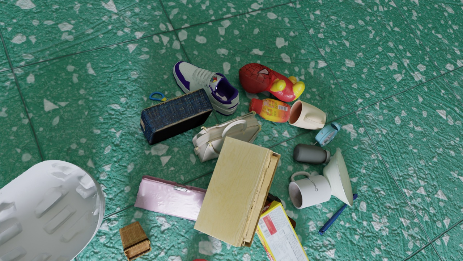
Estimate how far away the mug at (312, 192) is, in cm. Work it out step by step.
Edges: (288, 190), (331, 190)
Actual size ≈ 13.2 cm
Size in pixels = 331 − 288 = 43 px
Focal length ≈ 330 px
Distance = focal length × actual size / size in pixels = 330 × 13.2 / 43 = 101.3 cm
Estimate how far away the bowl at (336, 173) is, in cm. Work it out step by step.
Edges: (334, 153), (352, 205)
Actual size ≈ 17.2 cm
Size in pixels = √((352 − 334)² + (205 − 153)²) = 55 px
Distance = focal length × actual size / size in pixels = 330 × 17.2 / 55 = 103.2 cm
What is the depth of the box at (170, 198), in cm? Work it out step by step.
Edges: (138, 190), (201, 205)
Actual size ≈ 18.2 cm
Size in pixels = √((201 − 138)² + (205 − 190)²) = 65 px
Distance = focal length × actual size / size in pixels = 330 × 18.2 / 65 = 92.4 cm
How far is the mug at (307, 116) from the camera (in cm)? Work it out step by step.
Edges: (290, 110), (325, 123)
Actual size ≈ 12.3 cm
Size in pixels = √((325 − 290)² + (123 − 110)²) = 37 px
Distance = focal length × actual size / size in pixels = 330 × 12.3 / 37 = 109.7 cm
